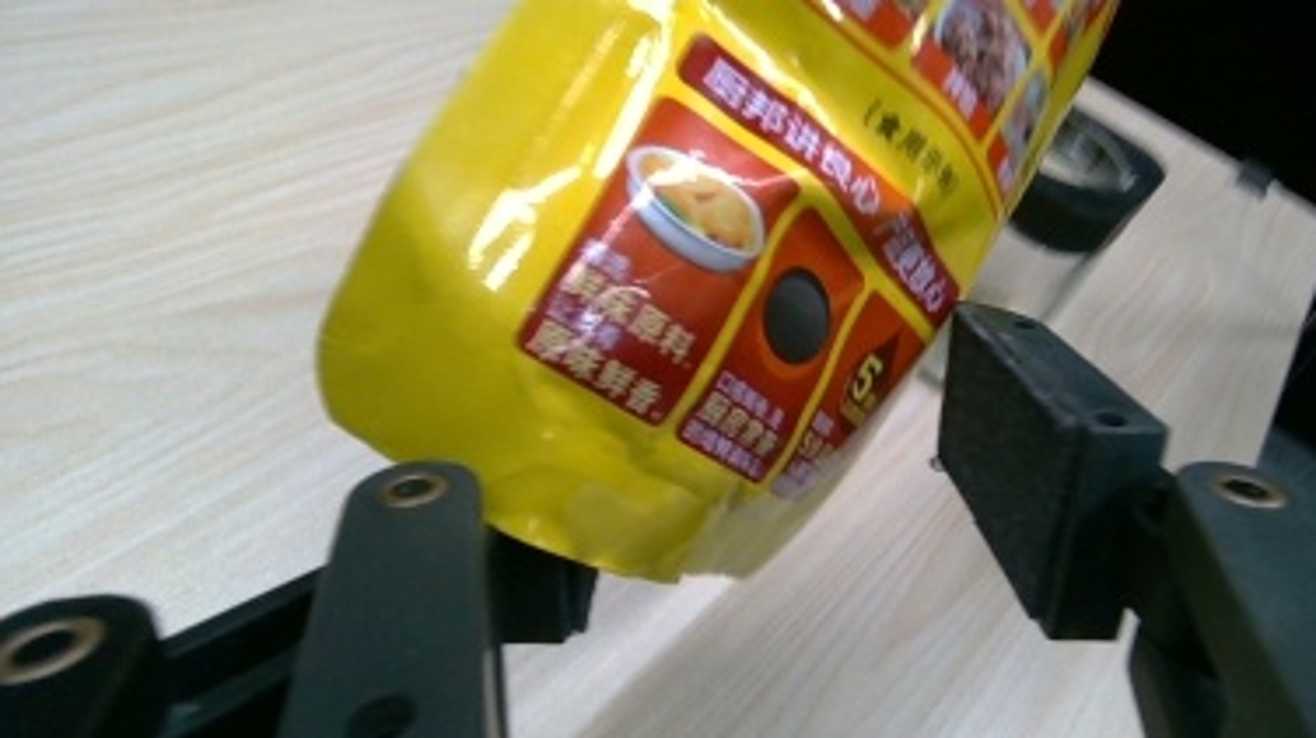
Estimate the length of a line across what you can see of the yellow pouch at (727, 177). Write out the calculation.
Physical span ~ 6.5 cm
Edges: (500, 30), (946, 320)
Span in pixels = sqrt((946 - 500)**2 + (320 - 30)**2) = 532 px
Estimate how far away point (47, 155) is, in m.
0.227
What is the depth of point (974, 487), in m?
0.105
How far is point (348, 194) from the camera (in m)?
0.252
